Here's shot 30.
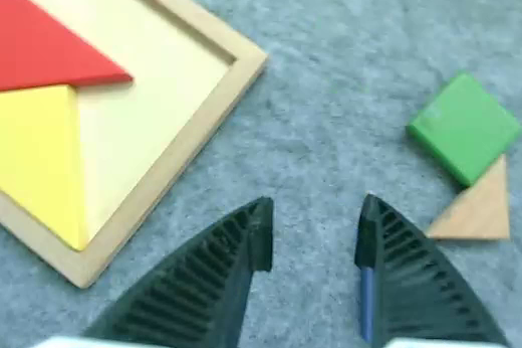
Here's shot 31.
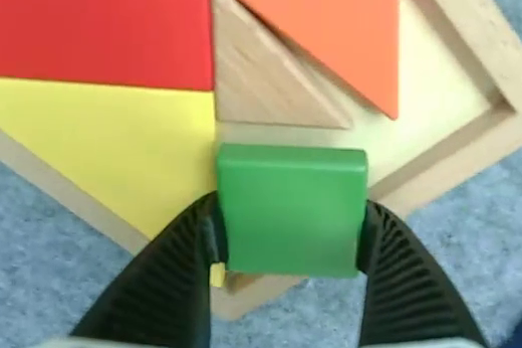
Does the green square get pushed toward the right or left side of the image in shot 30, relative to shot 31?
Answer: Right.
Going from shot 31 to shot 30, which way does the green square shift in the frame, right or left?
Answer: Right.
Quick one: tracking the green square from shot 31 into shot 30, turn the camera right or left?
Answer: Right.
